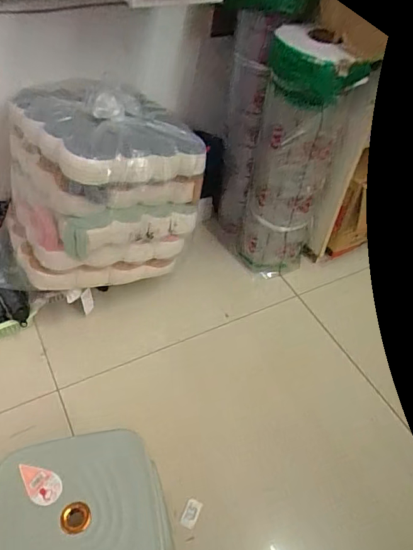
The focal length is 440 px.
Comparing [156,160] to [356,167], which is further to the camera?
[356,167]

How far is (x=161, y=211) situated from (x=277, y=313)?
526 millimetres

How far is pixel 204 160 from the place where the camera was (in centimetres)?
116.2

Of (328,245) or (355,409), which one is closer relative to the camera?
(355,409)

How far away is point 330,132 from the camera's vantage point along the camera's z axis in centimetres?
116.7

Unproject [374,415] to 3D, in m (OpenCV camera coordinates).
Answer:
(0.500, 0.416, 1.298)

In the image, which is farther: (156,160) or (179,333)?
(179,333)

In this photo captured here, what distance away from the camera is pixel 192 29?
1145mm

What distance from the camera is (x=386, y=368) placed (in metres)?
1.482

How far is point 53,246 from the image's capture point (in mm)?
1111

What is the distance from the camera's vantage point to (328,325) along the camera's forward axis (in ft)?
4.947

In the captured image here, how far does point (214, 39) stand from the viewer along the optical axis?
1348 millimetres

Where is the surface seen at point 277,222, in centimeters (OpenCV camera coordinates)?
(22.8, -16.9, 140.7)

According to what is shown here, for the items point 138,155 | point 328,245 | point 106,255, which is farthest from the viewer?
point 328,245

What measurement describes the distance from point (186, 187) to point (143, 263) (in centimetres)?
24.7

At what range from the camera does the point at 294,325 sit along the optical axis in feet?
4.647

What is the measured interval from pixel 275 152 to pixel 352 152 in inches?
9.33

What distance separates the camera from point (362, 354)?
1490 millimetres

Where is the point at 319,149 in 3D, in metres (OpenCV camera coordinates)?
(0.311, -0.345, 1.201)

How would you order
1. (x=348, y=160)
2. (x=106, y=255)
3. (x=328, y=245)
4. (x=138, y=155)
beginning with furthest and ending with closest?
(x=328, y=245), (x=348, y=160), (x=106, y=255), (x=138, y=155)

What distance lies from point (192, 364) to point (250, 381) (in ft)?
0.610

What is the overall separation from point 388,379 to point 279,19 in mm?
1168

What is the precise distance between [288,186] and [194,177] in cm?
29.3
